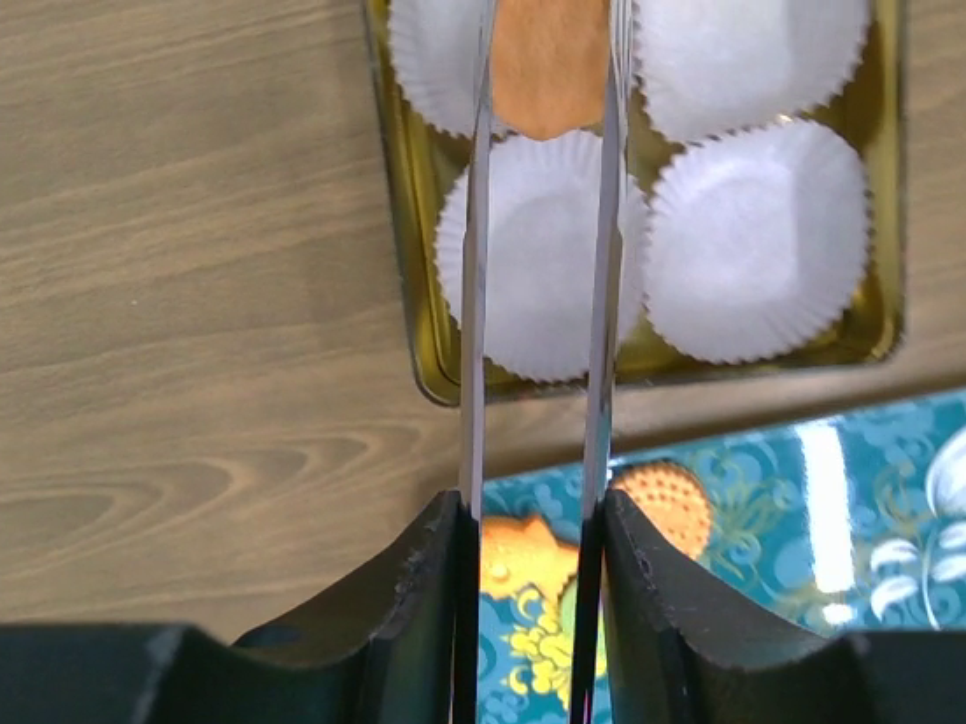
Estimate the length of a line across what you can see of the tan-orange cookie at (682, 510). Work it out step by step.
Physical size ≈ 4.3 cm
Edges: (638, 466), (709, 536)
Size in the image = √((709 − 638)² + (536 − 466)²) = 100 px
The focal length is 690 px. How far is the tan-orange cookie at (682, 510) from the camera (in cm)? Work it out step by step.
Depth = focal length × physical size / size in the image = 690 × 4.3 / 100 = 29.7 cm
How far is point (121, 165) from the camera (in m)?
0.276
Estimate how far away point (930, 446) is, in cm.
29.0
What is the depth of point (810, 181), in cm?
26.0
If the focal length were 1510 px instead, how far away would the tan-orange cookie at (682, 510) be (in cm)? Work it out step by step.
Depth = focal length × physical size / size in the image = 1510 × 4.3 / 100 = 64.9 cm
